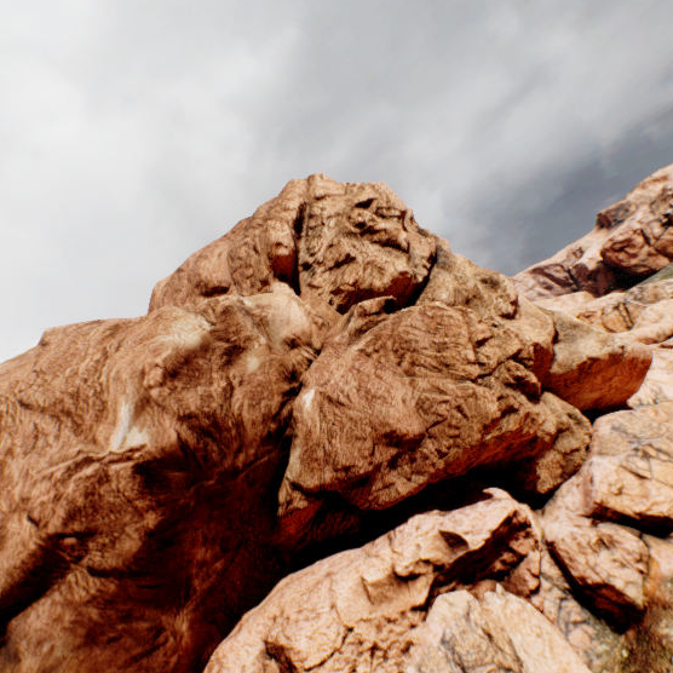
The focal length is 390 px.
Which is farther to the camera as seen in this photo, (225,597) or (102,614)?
(225,597)

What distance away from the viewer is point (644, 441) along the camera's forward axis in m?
20.7

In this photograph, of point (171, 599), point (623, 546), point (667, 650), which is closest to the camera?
point (171, 599)

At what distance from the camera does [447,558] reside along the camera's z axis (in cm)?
1745

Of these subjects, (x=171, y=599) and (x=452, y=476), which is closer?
(x=171, y=599)

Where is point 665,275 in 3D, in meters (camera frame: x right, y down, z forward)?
(65.82, -12.43, 78.46)

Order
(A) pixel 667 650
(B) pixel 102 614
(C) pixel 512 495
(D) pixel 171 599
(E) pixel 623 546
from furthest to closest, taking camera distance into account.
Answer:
(C) pixel 512 495, (E) pixel 623 546, (A) pixel 667 650, (D) pixel 171 599, (B) pixel 102 614

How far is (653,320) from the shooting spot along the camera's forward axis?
39312 mm

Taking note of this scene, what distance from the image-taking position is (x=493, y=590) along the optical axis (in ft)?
62.4

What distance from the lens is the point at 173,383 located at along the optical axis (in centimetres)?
1427

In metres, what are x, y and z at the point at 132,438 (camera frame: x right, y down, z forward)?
(-6.72, 3.34, 12.74)

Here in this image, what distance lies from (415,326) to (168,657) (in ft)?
54.6

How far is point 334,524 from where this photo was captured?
19826 millimetres

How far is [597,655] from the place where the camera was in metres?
17.9

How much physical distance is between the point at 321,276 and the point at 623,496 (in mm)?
19960

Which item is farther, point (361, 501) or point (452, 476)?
point (452, 476)

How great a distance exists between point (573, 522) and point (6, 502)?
2422cm

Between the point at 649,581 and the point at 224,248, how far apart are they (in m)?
29.5

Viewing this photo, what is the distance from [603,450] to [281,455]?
17612 millimetres

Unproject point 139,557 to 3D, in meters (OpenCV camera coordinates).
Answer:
(-6.39, 7.14, 12.68)

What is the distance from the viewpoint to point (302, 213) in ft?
87.8

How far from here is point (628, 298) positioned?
55.6 m

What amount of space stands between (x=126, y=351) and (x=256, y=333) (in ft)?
19.2
